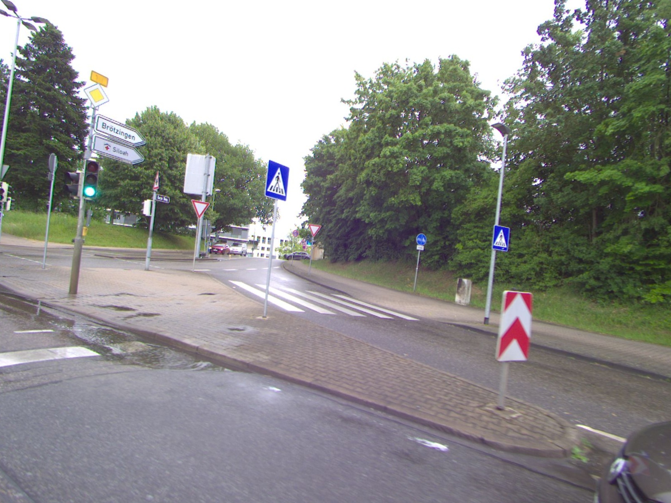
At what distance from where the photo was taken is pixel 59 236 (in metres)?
34.4

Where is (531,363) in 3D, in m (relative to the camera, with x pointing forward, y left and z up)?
(4.62, -2.19, -1.20)

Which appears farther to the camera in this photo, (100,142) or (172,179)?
(172,179)

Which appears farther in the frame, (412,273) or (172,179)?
(172,179)

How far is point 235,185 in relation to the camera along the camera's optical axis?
71668 millimetres

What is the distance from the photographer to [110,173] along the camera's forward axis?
42709 mm

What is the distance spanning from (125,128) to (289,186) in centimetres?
424

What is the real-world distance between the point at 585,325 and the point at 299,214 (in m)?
39.9

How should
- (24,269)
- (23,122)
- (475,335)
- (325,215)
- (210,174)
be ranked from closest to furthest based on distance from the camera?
(475,335) → (24,269) → (210,174) → (325,215) → (23,122)

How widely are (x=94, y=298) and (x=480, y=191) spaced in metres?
18.4

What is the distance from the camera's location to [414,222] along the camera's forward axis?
30885mm

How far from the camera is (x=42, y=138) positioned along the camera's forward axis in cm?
4149

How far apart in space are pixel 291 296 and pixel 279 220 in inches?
2445

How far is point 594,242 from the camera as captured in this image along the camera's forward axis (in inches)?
803

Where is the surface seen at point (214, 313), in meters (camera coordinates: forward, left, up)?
(8.99, 2.64, -1.31)

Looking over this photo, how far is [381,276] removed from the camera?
28938mm

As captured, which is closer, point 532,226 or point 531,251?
point 531,251

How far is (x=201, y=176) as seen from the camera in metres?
32.8

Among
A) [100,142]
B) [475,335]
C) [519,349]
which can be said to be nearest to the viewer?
[519,349]

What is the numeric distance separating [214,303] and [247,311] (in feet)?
4.54

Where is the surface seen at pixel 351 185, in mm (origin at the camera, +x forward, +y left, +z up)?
(29719, -1129, 4539)

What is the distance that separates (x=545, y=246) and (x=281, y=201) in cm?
1489

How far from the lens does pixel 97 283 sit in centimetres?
1160
